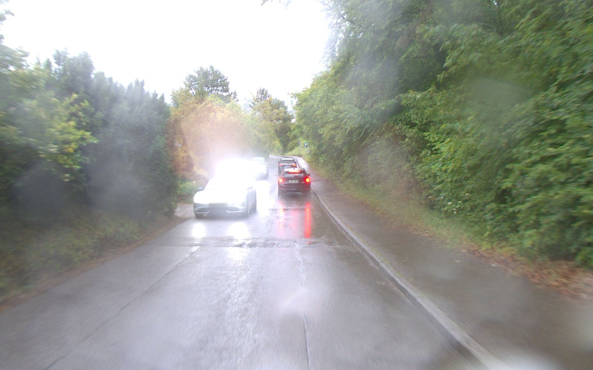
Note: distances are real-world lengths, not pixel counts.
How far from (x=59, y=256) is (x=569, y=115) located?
7.58 m

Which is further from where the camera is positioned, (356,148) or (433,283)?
(356,148)

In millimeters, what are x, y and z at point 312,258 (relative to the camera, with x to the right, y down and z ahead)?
(305, 1351, 10229)

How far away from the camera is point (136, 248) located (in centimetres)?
1153

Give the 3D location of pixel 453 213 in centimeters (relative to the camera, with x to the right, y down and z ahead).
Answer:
(335, 58, 1131)

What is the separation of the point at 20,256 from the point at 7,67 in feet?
8.09

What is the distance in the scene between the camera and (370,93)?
19.5 m

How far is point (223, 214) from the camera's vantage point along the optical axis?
1860 cm

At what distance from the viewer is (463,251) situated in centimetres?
940

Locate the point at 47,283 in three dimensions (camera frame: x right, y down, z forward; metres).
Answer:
(-3.53, 1.33, 7.48)

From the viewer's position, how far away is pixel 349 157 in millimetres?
25716

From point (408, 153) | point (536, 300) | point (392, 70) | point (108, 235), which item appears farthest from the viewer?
point (392, 70)

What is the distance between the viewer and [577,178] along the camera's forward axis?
6.88 meters

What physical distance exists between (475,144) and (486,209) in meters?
1.24

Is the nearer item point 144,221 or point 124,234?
point 124,234

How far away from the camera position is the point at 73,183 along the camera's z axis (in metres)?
9.38

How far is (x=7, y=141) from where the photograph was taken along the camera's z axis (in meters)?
6.38

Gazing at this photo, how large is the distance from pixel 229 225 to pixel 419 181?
5914 mm

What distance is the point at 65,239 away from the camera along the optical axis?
29.3 ft

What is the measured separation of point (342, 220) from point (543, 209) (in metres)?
9.19

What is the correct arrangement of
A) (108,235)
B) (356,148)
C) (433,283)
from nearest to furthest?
1. (433,283)
2. (108,235)
3. (356,148)

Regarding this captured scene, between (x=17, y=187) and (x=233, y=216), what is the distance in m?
11.7

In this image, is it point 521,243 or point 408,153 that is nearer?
point 521,243
